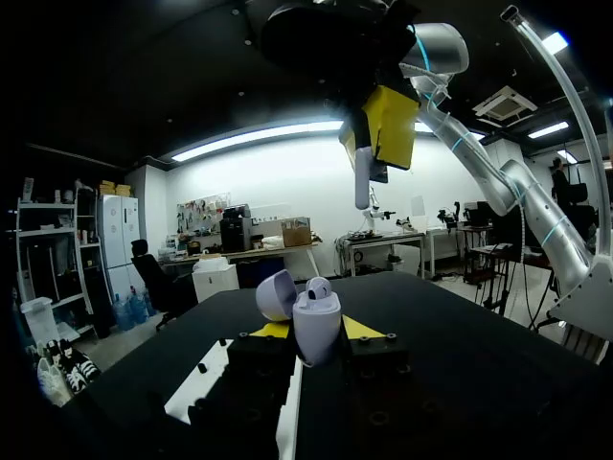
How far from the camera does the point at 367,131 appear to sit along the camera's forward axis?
9.9cm

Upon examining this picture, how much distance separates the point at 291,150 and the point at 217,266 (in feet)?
7.137

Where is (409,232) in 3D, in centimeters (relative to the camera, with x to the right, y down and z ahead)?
(108.7, -11.2, 231.1)

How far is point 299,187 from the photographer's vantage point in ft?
10.133

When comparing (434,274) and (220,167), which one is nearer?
(434,274)

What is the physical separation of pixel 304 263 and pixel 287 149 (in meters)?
1.879

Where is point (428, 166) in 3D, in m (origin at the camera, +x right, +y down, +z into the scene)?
(1.941, -1.353, 3.087)

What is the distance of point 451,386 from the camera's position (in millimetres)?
144

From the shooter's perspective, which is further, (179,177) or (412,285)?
(179,177)

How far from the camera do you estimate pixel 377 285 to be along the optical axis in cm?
56.7

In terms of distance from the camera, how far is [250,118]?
2.797 metres

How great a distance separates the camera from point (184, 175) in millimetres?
3086

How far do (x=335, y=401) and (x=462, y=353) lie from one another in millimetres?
179

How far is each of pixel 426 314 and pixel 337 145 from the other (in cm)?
327.7

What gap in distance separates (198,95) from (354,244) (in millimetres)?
3197

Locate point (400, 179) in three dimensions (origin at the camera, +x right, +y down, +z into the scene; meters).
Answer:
(1.343, -1.035, 3.093)

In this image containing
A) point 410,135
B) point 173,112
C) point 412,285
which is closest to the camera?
point 410,135

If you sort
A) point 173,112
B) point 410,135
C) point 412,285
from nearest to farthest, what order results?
point 410,135 → point 412,285 → point 173,112

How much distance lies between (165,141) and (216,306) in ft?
12.565

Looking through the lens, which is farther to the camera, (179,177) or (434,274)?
(179,177)

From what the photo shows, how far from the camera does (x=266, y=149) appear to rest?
309.6cm

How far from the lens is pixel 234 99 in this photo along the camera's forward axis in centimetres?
236.3

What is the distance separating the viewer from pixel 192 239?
10.009ft
